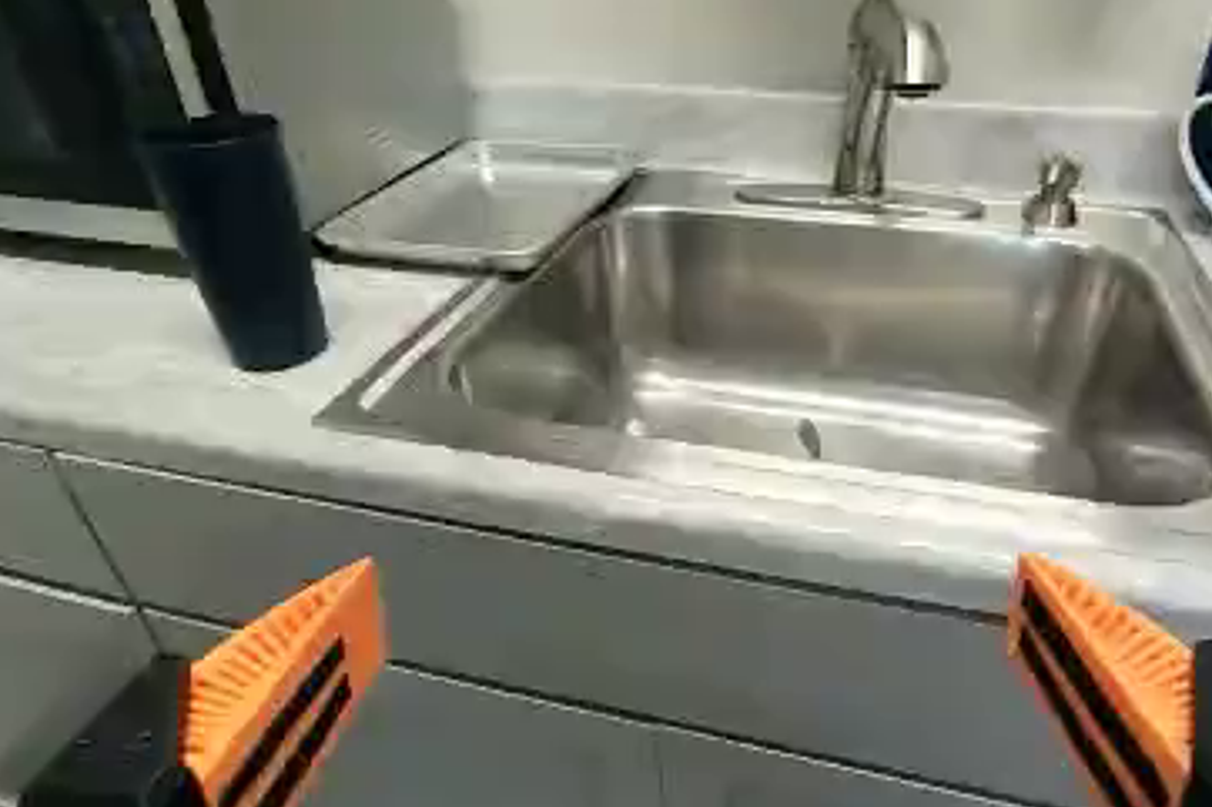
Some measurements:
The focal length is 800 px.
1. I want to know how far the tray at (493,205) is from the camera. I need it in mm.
859 millimetres
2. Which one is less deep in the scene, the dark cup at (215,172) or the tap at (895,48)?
the dark cup
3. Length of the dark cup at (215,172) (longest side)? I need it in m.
0.178 metres
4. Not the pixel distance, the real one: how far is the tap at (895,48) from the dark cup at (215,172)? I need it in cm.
48.1 centimetres
